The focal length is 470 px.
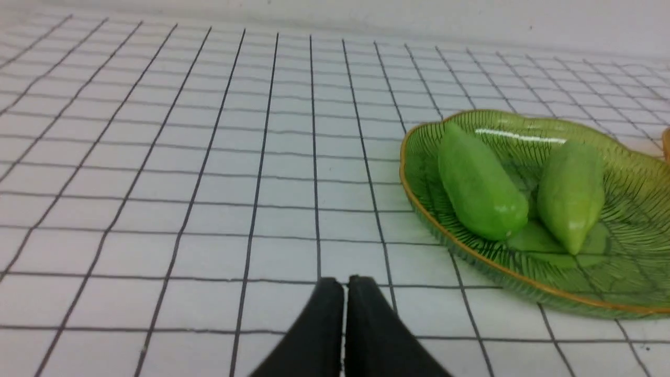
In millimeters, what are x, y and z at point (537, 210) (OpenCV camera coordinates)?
(162, 13, 383)

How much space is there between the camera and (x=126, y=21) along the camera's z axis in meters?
0.65

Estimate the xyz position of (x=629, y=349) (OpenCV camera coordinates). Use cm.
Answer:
(18.4, 9.8, 29.8)

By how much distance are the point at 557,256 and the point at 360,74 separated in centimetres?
34.3

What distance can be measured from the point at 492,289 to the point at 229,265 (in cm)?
17.8

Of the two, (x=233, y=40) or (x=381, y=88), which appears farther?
(x=233, y=40)

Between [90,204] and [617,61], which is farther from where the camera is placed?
[617,61]

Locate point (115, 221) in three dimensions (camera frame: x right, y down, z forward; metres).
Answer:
(-0.156, 0.019, 0.334)

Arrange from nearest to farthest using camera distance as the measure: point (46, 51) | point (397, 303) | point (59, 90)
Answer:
point (397, 303)
point (59, 90)
point (46, 51)

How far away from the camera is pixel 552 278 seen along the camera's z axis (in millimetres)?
339

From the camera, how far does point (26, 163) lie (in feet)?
1.23

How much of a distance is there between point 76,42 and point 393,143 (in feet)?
1.35

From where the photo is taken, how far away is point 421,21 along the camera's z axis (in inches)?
30.13

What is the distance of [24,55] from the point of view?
53.1 cm

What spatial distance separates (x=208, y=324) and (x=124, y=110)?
0.903ft

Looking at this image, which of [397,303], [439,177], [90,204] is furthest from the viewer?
[439,177]

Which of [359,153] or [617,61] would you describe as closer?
[359,153]

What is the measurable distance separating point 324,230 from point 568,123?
0.865 feet

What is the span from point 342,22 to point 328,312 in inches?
28.32

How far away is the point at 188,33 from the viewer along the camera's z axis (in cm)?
64.4

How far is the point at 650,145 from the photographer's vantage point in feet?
1.75

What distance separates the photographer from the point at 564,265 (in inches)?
13.79

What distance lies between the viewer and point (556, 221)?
0.35 m
